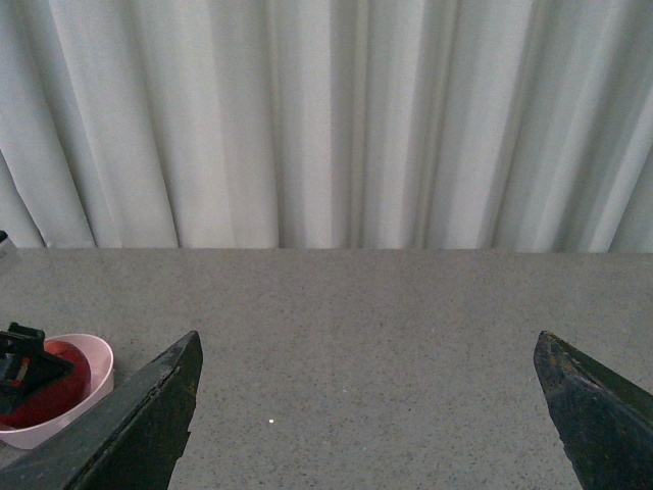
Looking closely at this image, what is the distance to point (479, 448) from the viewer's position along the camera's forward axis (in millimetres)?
380

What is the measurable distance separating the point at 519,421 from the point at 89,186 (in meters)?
0.69

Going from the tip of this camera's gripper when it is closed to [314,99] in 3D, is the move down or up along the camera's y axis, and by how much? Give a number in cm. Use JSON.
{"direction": "up", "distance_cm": 24.3}

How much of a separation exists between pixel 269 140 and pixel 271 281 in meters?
0.22

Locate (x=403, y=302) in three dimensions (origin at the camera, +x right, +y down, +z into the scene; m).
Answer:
(0.108, 0.074, 0.575)

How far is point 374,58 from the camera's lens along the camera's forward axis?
23.53 inches

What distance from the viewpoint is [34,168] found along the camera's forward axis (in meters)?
0.61

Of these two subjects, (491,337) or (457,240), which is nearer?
(491,337)

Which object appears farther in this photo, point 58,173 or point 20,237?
point 20,237

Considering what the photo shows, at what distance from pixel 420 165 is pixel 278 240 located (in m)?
0.28

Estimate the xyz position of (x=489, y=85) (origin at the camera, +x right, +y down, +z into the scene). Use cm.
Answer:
(23.7, -24.1, 59.0)

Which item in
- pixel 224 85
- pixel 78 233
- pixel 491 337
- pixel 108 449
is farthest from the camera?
pixel 78 233

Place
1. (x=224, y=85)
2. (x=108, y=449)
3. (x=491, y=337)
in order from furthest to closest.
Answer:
(x=224, y=85)
(x=491, y=337)
(x=108, y=449)

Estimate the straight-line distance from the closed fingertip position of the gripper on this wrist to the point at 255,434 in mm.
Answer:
340

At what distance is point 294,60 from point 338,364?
421 millimetres

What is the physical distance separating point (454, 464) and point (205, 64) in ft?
1.83

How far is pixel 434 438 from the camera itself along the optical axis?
0.39m

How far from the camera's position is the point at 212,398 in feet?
1.41

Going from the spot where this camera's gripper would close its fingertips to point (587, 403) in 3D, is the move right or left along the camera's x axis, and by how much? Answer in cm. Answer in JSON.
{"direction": "right", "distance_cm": 4.5}

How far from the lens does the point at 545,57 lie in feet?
1.98

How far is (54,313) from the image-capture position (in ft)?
1.82

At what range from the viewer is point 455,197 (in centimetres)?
69.7

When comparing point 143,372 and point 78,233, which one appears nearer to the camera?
point 143,372

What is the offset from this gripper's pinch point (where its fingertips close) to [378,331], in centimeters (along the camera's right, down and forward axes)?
(5.7, 8.2, 42.2)

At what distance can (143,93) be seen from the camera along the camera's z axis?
0.58m

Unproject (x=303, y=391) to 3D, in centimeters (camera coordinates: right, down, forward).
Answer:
(-2.5, 15.2, 43.7)

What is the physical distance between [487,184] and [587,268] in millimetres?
214
